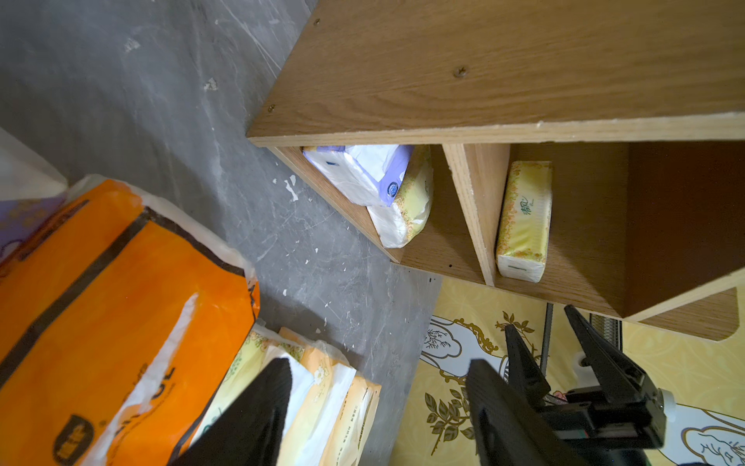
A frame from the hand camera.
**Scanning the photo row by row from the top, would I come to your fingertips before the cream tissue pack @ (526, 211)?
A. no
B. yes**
A

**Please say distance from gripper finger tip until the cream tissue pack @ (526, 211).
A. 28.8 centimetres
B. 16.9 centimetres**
A

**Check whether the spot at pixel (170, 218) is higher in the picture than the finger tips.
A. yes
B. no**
A

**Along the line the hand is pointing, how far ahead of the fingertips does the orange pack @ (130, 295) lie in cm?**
1.7 centimetres

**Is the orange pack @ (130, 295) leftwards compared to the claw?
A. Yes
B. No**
A

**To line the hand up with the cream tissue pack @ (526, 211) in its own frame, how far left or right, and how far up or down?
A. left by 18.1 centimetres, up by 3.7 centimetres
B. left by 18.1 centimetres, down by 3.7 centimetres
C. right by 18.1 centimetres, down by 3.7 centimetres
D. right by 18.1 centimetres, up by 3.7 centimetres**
C

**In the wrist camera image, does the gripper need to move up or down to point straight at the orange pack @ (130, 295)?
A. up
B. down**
A

